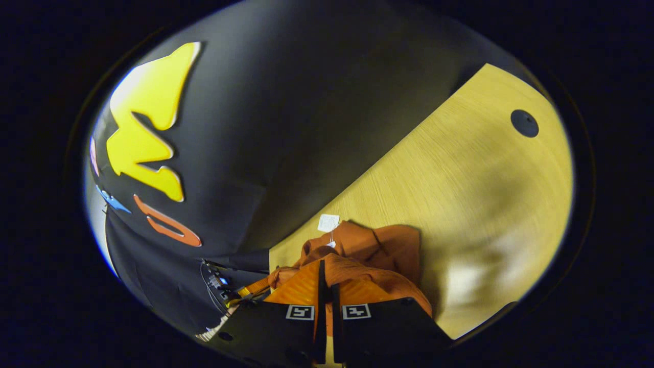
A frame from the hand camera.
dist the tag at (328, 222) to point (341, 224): 68 millimetres
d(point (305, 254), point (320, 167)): 258 millimetres
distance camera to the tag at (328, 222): 379 millimetres
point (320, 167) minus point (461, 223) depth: 129 millimetres
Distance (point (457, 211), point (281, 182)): 272 millimetres
